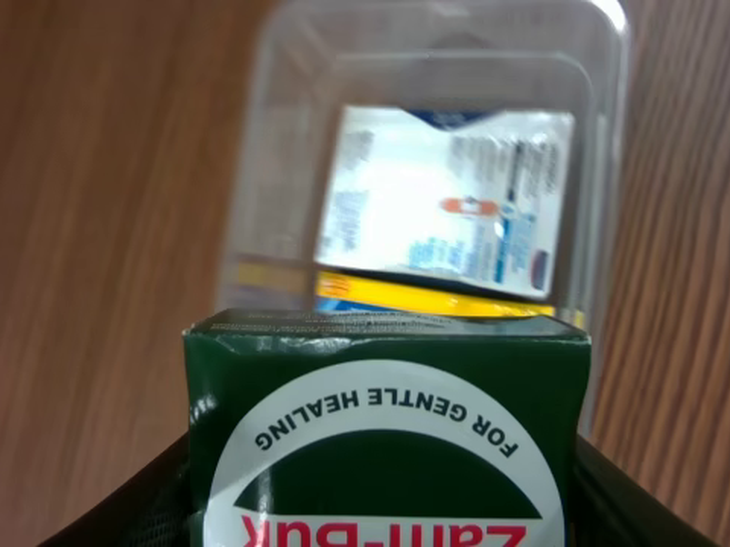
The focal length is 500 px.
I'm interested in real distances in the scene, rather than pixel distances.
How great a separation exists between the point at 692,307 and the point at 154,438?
12.38 inches

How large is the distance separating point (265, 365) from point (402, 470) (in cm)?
2.4

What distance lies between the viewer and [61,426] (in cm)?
34.6

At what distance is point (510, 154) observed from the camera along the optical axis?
210 mm

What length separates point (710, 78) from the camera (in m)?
0.22

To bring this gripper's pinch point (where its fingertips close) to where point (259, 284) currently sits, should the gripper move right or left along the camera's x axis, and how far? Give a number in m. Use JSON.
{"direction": "left", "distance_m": 0.067}

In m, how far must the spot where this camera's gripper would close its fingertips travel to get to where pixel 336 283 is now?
0.14

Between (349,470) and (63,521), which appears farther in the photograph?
(63,521)

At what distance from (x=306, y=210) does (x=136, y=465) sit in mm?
199

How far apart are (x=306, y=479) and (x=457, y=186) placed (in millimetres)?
168

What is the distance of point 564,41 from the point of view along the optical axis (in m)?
0.25

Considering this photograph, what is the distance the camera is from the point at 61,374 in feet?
1.15

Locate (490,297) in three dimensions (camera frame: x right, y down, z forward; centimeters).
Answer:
(5.4, 1.0, 21.0)

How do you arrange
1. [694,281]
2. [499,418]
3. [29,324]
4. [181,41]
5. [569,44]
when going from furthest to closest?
[29,324]
[181,41]
[569,44]
[694,281]
[499,418]

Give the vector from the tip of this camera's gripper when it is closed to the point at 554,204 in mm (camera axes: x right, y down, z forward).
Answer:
(75, -62, 105)

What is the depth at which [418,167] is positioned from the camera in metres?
0.22

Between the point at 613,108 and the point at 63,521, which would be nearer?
the point at 613,108

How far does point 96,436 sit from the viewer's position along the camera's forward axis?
33.4 centimetres

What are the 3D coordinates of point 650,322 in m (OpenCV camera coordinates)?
(0.134, 0.023, 0.225)

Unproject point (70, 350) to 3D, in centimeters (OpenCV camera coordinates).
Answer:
(-20.3, 5.3, 34.8)

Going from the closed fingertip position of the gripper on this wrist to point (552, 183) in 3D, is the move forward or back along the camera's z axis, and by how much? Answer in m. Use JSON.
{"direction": "forward", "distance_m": 0.107}

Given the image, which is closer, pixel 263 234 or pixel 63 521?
pixel 263 234

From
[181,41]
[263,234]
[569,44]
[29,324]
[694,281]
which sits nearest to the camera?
[694,281]

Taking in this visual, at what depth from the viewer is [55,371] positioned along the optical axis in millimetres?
352

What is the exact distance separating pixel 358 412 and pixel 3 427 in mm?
403

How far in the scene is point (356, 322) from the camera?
80 millimetres
